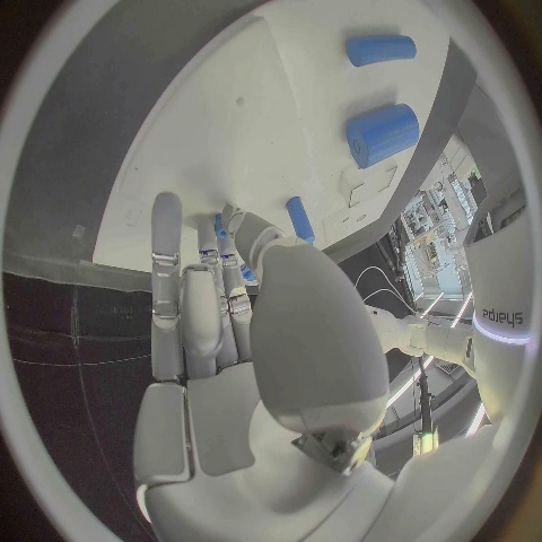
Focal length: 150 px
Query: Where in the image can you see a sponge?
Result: I can't tell, because I don't see any sponge.
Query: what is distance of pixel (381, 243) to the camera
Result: 67.8cm.
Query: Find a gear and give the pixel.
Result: I can't tell, because I don't see any gear.
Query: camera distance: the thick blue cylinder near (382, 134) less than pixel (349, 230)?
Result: Yes.
